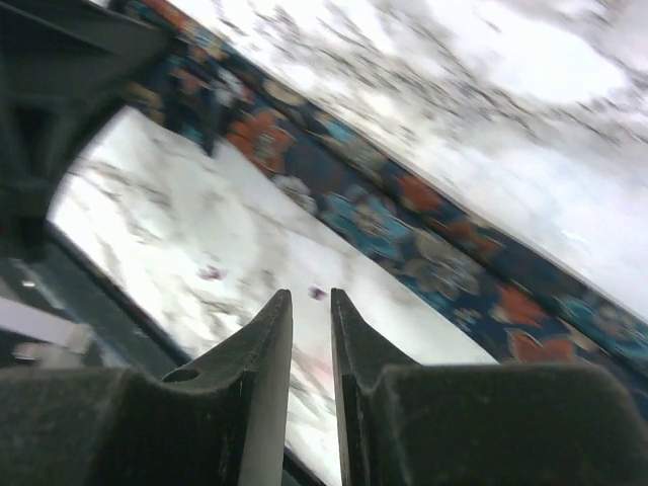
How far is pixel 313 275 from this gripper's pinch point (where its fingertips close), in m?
0.077

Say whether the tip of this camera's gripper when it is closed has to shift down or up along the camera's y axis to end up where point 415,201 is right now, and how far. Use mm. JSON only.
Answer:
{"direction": "up", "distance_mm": 38}

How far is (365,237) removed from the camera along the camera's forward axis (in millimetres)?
181

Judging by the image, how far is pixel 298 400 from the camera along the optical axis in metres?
0.275

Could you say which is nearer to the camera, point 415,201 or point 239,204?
point 415,201

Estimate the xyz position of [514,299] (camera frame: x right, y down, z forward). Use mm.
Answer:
(78, 22, 164)

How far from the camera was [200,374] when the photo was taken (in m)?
0.075

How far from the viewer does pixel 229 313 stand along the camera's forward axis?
0.902ft

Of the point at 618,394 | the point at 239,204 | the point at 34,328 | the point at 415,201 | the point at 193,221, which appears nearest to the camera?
the point at 618,394

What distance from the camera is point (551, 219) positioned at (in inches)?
6.15

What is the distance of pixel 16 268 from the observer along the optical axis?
0.412 m

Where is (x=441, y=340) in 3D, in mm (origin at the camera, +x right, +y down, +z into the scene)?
(58, 49, 201)

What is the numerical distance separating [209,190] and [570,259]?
0.192 metres

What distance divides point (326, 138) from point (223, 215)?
9.0 cm

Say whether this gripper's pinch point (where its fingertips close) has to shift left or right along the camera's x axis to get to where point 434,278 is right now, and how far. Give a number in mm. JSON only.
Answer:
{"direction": "right", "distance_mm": 54}

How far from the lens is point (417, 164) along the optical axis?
6.84 inches

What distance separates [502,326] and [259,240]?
138mm

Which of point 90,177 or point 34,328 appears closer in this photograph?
point 34,328

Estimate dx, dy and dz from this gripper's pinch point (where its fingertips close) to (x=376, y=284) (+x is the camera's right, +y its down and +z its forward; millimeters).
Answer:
(32, 1, 59)

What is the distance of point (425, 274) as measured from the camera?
17.6 cm

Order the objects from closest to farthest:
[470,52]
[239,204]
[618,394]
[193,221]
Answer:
1. [618,394]
2. [470,52]
3. [239,204]
4. [193,221]

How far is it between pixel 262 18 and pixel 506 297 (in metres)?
0.165

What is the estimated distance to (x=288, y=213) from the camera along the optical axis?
8.57 inches

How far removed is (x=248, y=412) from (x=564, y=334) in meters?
0.145

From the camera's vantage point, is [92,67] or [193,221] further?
[193,221]

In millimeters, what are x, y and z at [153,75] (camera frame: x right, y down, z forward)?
(-86, -84, 195)
